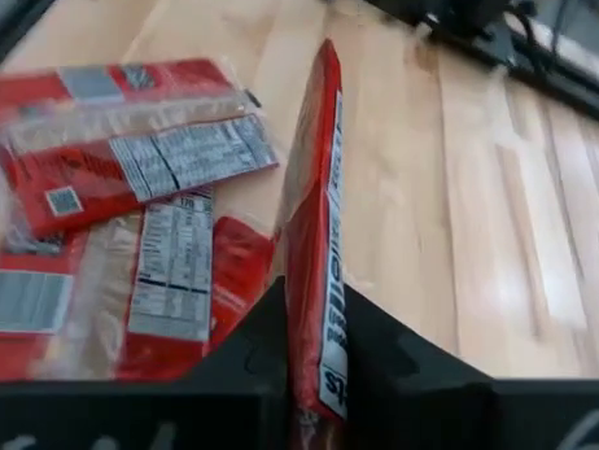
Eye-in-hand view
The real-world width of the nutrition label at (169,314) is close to 37 mm.
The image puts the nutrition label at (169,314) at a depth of 200 mm.
